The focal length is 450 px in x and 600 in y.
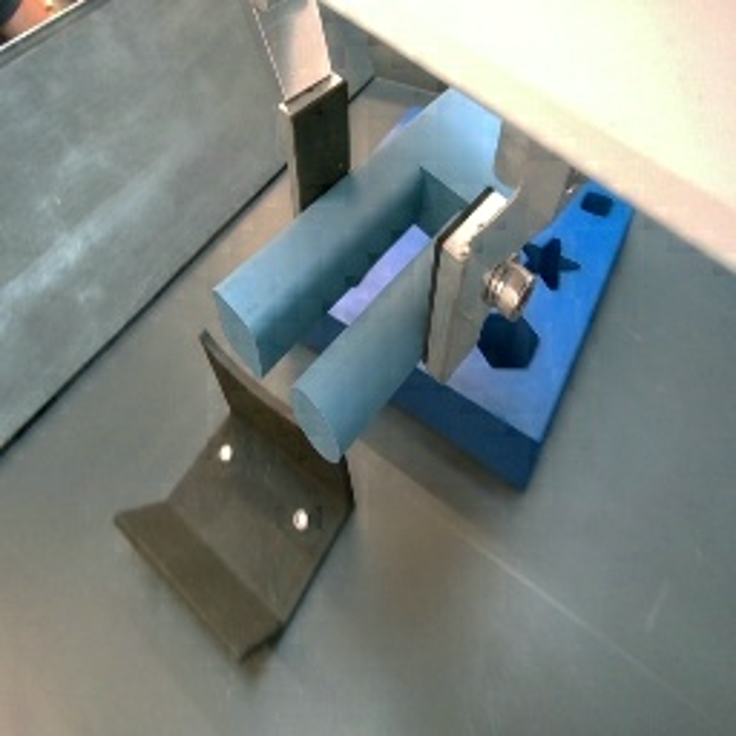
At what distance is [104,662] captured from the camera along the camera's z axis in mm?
285

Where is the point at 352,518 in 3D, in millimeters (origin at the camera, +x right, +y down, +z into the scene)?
(-5, 79, 313)

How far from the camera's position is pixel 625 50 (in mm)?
60

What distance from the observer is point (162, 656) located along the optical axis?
282 millimetres

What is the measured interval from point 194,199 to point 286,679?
370 mm

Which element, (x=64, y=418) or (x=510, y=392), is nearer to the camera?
(x=510, y=392)

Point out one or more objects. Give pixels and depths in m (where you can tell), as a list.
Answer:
- peg [360, 288]
- fixture [248, 533]: 0.309 m
- board [556, 360]: 0.295 m

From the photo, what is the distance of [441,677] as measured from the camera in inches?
10.20

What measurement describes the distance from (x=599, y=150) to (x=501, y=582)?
0.26 meters

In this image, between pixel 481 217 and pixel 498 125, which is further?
pixel 498 125

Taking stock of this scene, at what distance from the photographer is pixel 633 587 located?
0.884 feet

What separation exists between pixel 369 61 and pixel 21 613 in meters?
0.59

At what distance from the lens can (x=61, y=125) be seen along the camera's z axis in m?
0.42

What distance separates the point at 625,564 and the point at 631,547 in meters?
0.01

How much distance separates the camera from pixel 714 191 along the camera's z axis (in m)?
0.06

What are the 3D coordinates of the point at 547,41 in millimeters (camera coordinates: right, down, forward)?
(28, -36, 66)

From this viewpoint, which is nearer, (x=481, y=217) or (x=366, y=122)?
(x=481, y=217)

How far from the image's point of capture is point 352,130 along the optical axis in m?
0.56
